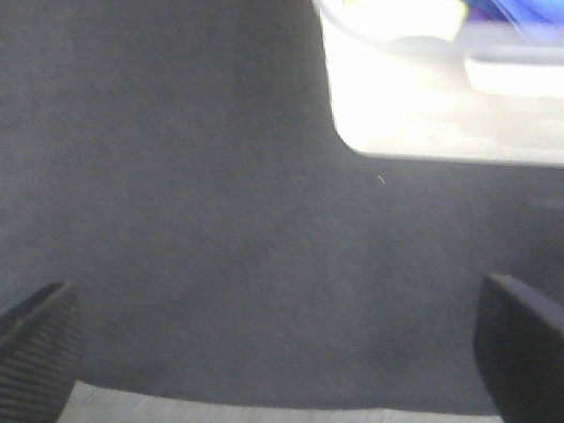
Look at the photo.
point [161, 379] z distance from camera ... 0.409 metres.
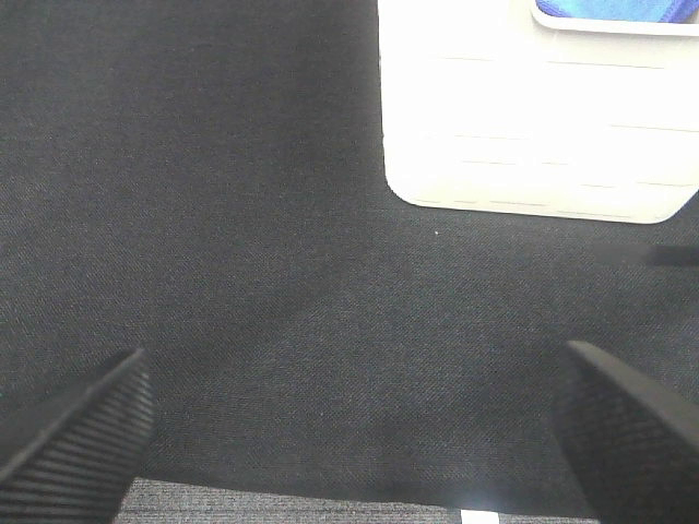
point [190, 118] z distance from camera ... 0.467 metres.
